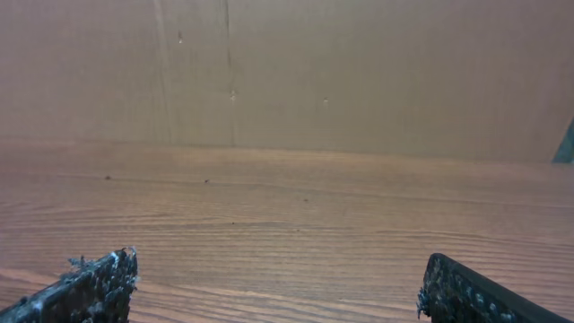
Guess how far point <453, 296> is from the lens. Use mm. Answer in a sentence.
Point <453, 296> appears at a camera distance of 80 mm.
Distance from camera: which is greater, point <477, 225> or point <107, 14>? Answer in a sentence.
Comparing how far point <477, 225> and point <107, 14> are from the camera, the farther is point <107, 14>.
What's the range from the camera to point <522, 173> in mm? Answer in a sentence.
Point <522, 173> sits 549 mm from the camera.
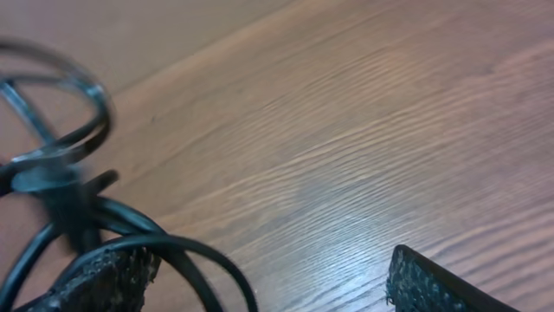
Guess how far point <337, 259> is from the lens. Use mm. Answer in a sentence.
Point <337, 259> appears at a camera distance of 290 mm.
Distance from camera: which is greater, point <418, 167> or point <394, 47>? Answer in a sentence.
Comparing how far point <418, 167> and point <394, 47> are from the camera, the farther is point <394, 47>.
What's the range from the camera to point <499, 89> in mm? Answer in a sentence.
Point <499, 89> sits 332 mm from the camera.
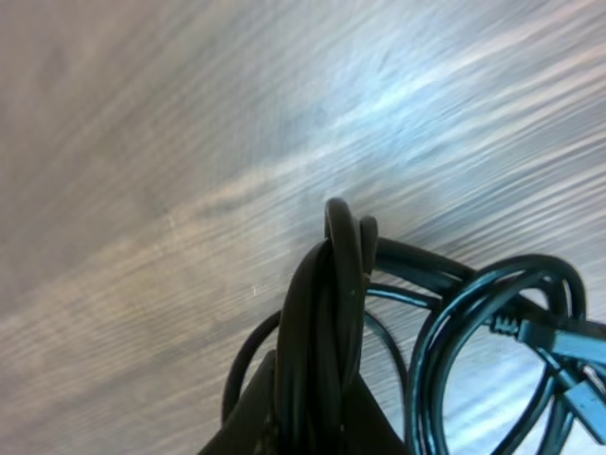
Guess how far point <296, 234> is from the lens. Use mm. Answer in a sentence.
Point <296, 234> appears at a camera distance of 238 mm.
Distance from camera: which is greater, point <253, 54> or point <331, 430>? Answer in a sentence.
Comparing how far point <253, 54> and point <331, 430> are from the camera, the farther is point <253, 54>.
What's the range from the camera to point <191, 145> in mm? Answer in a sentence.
Point <191, 145> sits 246 mm from the camera.
